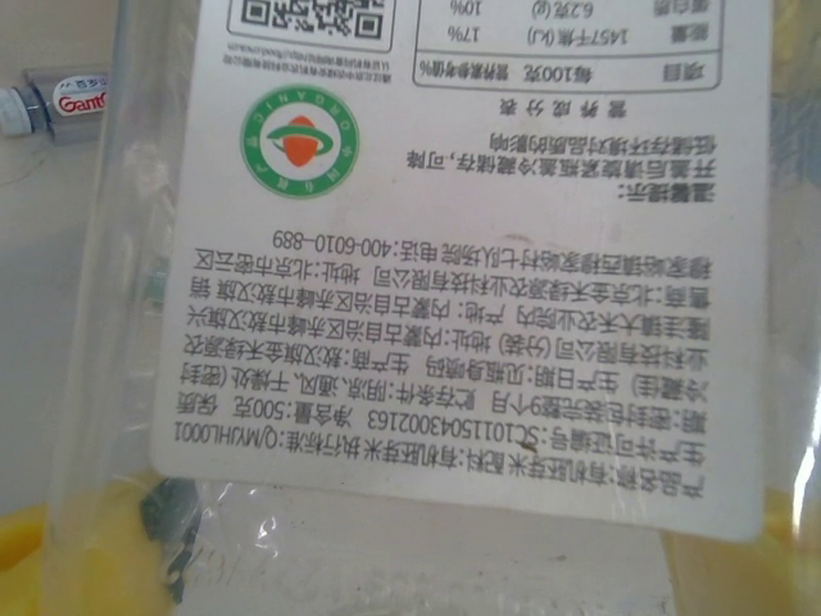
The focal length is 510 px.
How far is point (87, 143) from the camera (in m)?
0.42
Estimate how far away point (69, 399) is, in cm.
27.5
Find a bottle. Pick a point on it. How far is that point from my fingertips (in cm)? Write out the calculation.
Where the fingertips would meet: pixel (419, 495), depth ≈ 9.4 cm
Bottle: pixel (60, 103), depth ≈ 37.8 cm
Ahead = object depth − fingertip depth = 37.8 − 9.4 = 28.4 cm
Right of the fingertips ≈ -26.7 cm
Down from the fingertips ≈ -18.9 cm
Straight-line distance = √(ahead² + right² + down²) = √(28.4² + (-26.7)² + (-18.9)²) = 43.3 cm
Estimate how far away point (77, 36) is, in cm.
40.4
